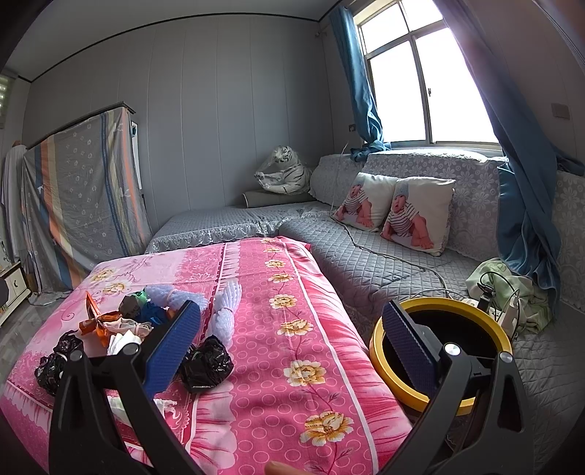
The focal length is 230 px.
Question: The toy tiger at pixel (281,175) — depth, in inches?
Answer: 88.6 in

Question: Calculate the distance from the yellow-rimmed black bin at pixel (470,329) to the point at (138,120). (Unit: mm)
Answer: 2897 mm

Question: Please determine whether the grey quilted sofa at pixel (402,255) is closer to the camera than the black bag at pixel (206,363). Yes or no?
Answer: no

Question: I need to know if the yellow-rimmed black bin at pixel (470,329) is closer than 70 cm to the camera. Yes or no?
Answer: yes

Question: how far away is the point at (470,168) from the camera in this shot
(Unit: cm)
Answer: 83.7 cm

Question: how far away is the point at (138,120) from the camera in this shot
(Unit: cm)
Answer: 177.2 cm

